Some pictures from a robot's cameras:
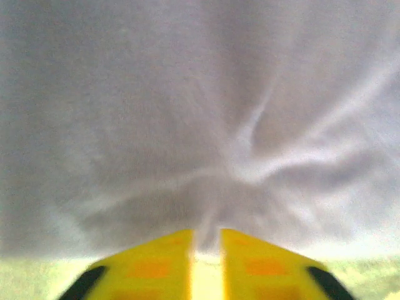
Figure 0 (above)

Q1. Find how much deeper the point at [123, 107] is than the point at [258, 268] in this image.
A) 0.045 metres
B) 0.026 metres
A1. B)

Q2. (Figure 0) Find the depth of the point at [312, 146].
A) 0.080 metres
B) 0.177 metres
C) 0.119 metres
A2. C)

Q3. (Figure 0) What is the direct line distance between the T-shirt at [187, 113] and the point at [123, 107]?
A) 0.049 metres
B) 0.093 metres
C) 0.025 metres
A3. C)

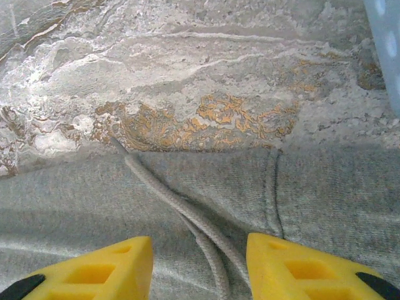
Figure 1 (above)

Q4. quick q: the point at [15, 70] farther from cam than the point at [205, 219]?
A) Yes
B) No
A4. A)

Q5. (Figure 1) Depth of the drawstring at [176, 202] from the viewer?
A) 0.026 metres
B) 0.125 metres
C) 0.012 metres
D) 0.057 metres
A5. B)

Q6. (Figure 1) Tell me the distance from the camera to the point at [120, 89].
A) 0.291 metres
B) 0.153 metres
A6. B)

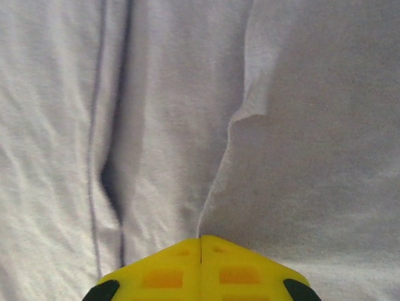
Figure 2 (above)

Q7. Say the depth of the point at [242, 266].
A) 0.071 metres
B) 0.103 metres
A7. A)

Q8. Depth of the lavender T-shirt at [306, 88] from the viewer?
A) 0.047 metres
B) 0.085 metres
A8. B)

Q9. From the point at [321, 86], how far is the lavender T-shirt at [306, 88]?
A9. 0.004 metres

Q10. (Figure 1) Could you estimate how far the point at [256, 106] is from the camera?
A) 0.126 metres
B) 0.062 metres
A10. A)

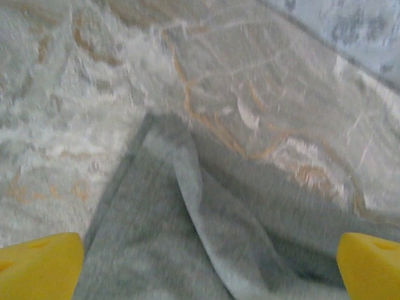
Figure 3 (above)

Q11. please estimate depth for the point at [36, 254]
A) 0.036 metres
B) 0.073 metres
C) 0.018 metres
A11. B)

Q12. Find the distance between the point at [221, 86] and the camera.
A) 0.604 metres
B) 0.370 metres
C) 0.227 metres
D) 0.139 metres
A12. C)

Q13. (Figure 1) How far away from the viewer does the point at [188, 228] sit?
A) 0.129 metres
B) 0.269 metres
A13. A)

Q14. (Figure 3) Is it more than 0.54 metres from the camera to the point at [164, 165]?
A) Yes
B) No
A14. B)

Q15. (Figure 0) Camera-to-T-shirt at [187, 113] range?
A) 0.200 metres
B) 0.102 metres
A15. B)

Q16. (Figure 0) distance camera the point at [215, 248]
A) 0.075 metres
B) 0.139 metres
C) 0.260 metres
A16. B)

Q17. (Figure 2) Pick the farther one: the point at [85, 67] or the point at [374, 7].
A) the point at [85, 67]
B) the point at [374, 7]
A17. A)

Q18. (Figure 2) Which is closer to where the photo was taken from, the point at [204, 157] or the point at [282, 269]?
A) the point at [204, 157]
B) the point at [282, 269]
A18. B)

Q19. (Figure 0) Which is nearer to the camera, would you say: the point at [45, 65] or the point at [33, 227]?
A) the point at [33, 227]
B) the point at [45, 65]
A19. B)

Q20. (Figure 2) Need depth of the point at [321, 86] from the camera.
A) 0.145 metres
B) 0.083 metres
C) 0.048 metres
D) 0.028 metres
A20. B)

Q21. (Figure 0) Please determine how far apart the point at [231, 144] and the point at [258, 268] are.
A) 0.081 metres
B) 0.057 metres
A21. B)

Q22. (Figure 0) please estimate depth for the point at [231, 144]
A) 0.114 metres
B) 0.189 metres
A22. A)

